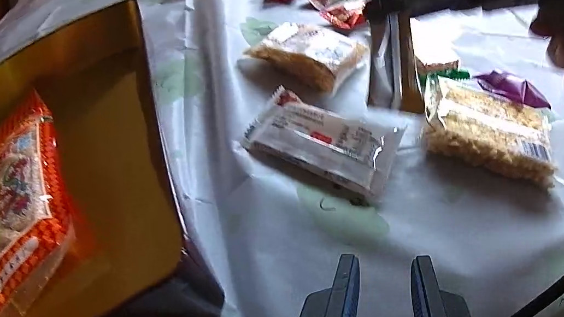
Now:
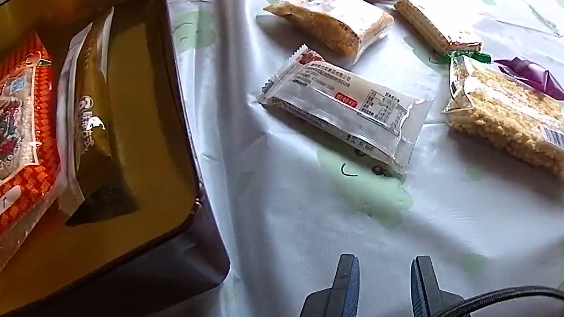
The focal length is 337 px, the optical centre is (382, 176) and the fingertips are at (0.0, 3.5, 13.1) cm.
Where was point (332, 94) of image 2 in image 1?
[308, 134]
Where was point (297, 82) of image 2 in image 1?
[275, 126]
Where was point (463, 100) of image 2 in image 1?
[437, 124]
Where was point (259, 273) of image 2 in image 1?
[252, 304]
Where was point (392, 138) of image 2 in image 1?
[366, 170]
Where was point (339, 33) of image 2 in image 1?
[315, 70]
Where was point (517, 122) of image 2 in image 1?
[492, 139]
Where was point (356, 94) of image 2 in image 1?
[330, 131]
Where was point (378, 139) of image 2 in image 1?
[353, 172]
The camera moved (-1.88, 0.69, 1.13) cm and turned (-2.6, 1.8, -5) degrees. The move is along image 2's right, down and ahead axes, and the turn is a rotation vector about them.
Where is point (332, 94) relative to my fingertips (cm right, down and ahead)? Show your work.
Match in image 1: (308, 134)
Lens distortion: small
Without the rotation = (308, 134) rotated by (2.6, -1.8, 5) degrees = (301, 111)
Parallax in x = 301 - 332 = -31 px
Pixels from centre = 301 - 382 = -81 px
Depth = (focal length × move right - pixels from centre × move ahead) / parallax = (337 × (-1.88) - (-81) × 1.13) / (-31) = (-633.56 - (-91.53)) / (-31) = -542.03 / (-31) = 17.5 cm
Right of the camera ≈ -2.7 cm
Down from the camera ≈ -4.4 cm
Offset = (right, down, depth) - fingertips = (-2.7, -4.4, 17.5) - (0.0, 3.5, 13.1) = (-2.7, -7.9, 4.4) cm
Would closing now pinch that exact spot? no
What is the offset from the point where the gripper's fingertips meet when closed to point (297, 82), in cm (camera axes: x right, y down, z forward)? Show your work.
Match in image 1: (275, 126)
Lens distortion: small
Without the rotation = (275, 126) rotated by (2.6, -1.8, 5) degrees = (268, 100)
Parallax in x = 268 - 297 = -29 px
Pixels from centre = 268 - 382 = -114 px
Depth = (focal length × move right - pixels from centre × move ahead) / parallax = (337 × (-1.88) - (-114) × 1.13) / (-29) = (-633.56 - (-128.82)) / (-29) = -504.74 / (-29) = 17.4 cm
Right of the camera ≈ -4.7 cm
Down from the camera ≈ -5.1 cm
Offset = (right, down, depth) - fingertips = (-4.7, -5.1, 17.4) - (0.0, 3.5, 13.1) = (-4.7, -8.6, 4.3) cm
Would closing now pinch that exact spot? no
